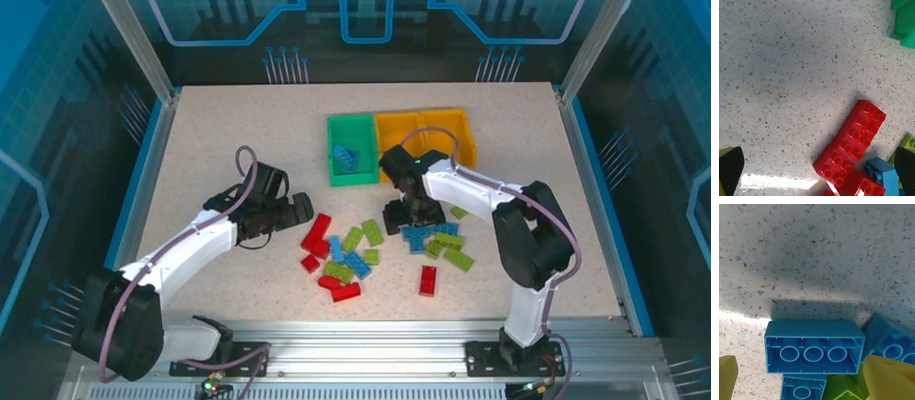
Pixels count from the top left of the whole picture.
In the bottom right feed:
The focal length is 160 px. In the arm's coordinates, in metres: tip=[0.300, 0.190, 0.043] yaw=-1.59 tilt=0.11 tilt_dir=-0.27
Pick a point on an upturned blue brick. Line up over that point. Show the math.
Upturned blue brick: at (813, 345)
Where the gripper would land: (799, 348)
Offset right in the image ≈ 0.010 m
Offset up in the image ≈ 0.002 m
Image right, in the arm's axes = (cos(yaw), sin(yaw)) = (cos(-1.59), sin(-1.59)) = (-0.019, -1.000)
Image up, in the arm's axes = (-sin(yaw), cos(yaw)) = (1.000, -0.019)
Move = offset right · image right + offset up · image up = 0.010 · (-0.019, -1.000) + 0.002 · (1.000, -0.019) = (0.002, -0.010) m
Goal = tip + move = (0.300, 0.190) + (0.002, -0.010) = (0.302, 0.180) m
Length of the move = √(0.002² + (-0.010)²) = 0.010 m
Lined up before the move (within 0.02 m)? 0.010 < 0.02, so yes
